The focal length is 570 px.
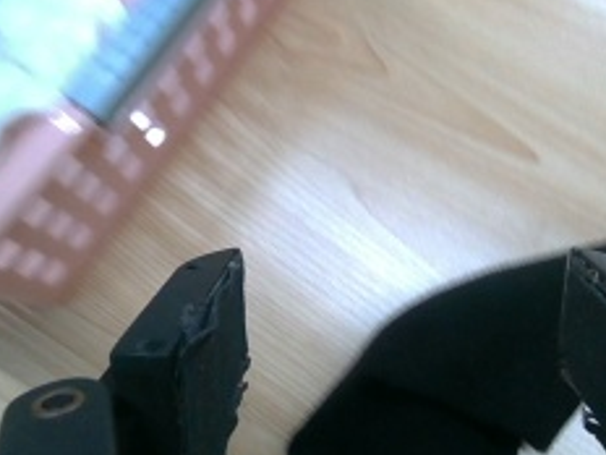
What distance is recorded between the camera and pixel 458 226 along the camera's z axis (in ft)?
0.719

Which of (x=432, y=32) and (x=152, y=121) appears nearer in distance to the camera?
(x=152, y=121)

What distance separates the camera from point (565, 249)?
21.3 cm

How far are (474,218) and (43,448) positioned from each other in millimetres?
188

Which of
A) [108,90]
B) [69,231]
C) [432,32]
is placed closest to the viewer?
[108,90]

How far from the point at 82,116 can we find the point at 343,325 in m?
0.114

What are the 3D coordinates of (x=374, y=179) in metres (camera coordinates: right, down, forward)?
(0.029, -0.019, 0.227)

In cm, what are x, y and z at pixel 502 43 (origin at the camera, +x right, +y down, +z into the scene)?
(8.5, -7.8, 23.8)

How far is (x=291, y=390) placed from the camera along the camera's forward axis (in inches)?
8.19

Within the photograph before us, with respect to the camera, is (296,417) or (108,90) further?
(296,417)

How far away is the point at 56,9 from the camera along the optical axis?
0.820 feet

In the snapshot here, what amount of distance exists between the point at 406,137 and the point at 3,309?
0.556 feet

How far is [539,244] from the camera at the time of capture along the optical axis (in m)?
0.215

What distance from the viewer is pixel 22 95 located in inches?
9.42

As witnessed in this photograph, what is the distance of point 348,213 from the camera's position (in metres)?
0.224

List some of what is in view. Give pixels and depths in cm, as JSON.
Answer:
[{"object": "sock", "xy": [427, 424], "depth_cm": 20.0}]

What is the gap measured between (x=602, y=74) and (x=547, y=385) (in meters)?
0.132

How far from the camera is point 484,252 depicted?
21.6cm
